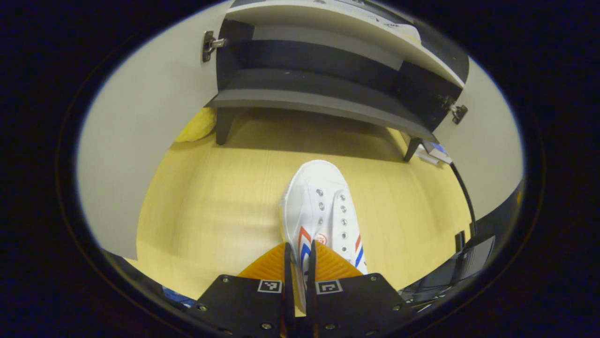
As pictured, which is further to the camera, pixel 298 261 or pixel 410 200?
pixel 410 200

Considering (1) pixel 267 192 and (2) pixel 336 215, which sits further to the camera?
(1) pixel 267 192

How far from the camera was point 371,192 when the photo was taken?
0.856 ft

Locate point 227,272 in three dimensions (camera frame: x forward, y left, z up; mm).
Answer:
(143, 101, -162)

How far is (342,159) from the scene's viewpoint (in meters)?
0.304

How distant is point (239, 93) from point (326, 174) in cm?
19.4

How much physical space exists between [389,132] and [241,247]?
0.532 m

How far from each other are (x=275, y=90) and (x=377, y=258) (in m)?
0.354

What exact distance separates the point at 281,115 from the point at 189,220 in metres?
0.348

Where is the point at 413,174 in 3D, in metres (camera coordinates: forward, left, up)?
(0.318, -0.307, -0.012)

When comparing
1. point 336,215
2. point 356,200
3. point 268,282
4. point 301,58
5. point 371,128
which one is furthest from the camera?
point 371,128

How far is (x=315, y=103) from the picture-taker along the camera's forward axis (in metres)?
0.195

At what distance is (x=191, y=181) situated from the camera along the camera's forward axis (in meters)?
0.220

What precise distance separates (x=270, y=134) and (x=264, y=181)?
0.134 meters

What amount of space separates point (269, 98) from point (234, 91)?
0.071 metres

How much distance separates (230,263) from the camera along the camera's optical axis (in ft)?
0.505

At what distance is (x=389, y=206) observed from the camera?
24.6 cm

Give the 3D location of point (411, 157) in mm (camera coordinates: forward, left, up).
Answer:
(338, -317, 42)

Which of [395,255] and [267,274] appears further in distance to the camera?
[395,255]

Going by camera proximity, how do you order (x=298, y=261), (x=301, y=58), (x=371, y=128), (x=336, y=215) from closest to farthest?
(x=298, y=261), (x=336, y=215), (x=301, y=58), (x=371, y=128)

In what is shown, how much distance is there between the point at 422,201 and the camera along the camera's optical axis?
0.265 m

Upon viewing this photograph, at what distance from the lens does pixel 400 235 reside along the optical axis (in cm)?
20.8

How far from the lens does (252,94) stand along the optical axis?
0.192 m
